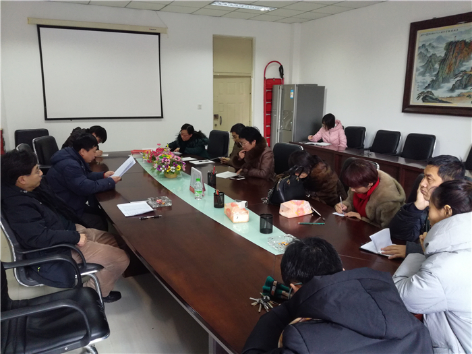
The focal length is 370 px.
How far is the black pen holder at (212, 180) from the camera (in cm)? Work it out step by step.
Edge pixels: (211, 171), (211, 186)
Real size ≈ 14.2 cm
Apparent size = 186 − 171 = 15 px
Depth = focal length × real size / apparent size = 370 × 14.2 / 15 = 350.3 cm
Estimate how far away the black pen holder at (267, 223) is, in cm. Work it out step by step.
Edge pixels: (266, 213), (266, 234)
Real size ≈ 12.6 cm
Apparent size = 234 − 213 = 21 px
Depth = focal length × real size / apparent size = 370 × 12.6 / 21 = 222.0 cm
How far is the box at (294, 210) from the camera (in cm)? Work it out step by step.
Edge pixels: (279, 213), (311, 206)
Real size ≈ 24.1 cm
Apparent size = √((311 − 279)² + (213 − 206)²) = 33 px
Depth = focal length × real size / apparent size = 370 × 24.1 / 33 = 270.2 cm
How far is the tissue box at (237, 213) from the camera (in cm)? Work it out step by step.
Edge pixels: (223, 211), (248, 211)
Real size ≈ 17.6 cm
Apparent size = 248 − 223 = 25 px
Depth = focal length × real size / apparent size = 370 × 17.6 / 25 = 260.5 cm
